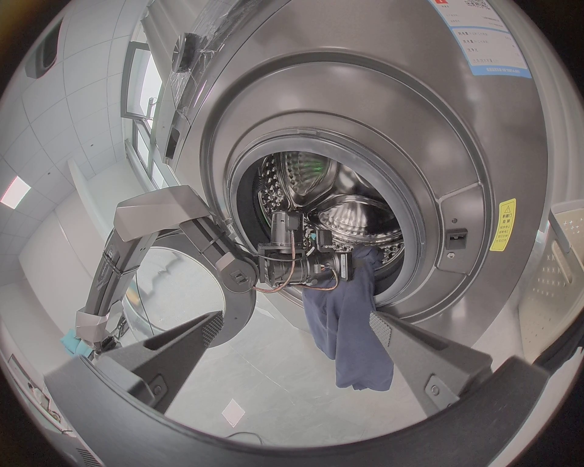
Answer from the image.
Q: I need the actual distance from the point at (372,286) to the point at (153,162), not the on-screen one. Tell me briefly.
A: The distance is about 3486 mm.
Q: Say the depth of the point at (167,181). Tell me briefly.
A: Its depth is about 2099 mm.
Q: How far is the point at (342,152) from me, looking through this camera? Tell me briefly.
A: I'd say 128 mm.
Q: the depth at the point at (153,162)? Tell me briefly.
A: Approximately 2108 mm.
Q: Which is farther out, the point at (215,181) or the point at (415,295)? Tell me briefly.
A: The point at (215,181) is deeper.
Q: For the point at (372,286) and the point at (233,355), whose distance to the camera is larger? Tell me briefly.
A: That would be the point at (233,355).
